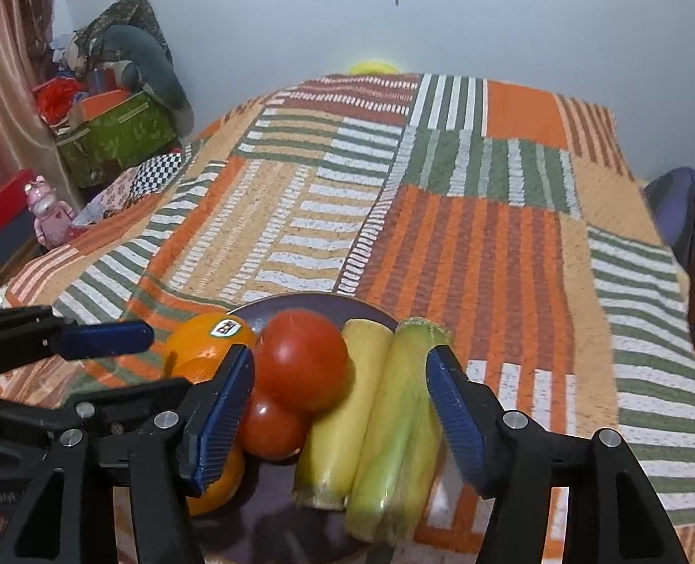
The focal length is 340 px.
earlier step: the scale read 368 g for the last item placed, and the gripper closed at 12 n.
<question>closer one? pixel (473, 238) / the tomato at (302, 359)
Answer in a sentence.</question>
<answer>The tomato at (302, 359) is nearer.</answer>
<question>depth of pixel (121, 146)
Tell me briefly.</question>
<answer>Roughly 1.122 m from the viewpoint.</answer>
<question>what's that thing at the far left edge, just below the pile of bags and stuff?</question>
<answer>it looks like a pink pig-like toy figure.</answer>
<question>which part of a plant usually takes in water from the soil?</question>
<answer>the roots usually take in water from the soil.</answer>
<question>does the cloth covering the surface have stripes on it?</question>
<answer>yes, it has lots of stripes in different directions.</answer>
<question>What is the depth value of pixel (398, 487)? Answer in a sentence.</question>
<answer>Its depth is about 0.122 m.</answer>
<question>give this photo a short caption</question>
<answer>gripper reaching over a plate of produce</answer>
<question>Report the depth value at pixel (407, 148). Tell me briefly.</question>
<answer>Close to 0.386 m.</answer>
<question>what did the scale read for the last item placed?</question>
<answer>the scale read 368 g.</answer>
